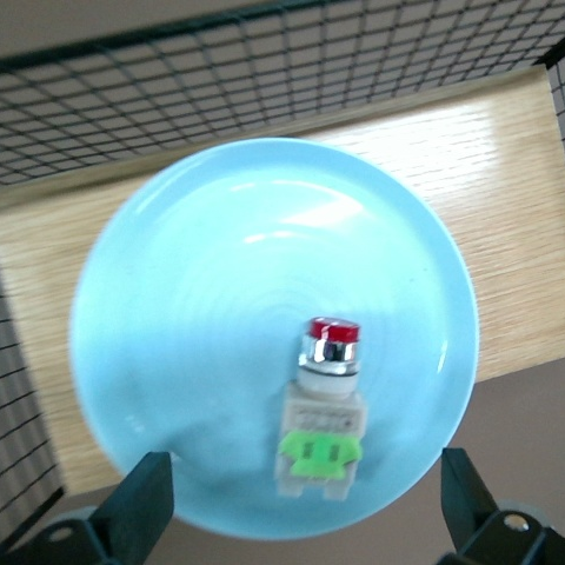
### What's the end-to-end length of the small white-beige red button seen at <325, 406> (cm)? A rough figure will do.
approx. 8 centimetres

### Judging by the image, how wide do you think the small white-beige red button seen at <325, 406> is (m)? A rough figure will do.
approx. 0.04 metres

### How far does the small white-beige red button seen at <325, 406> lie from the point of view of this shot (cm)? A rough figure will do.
approx. 20 centimetres

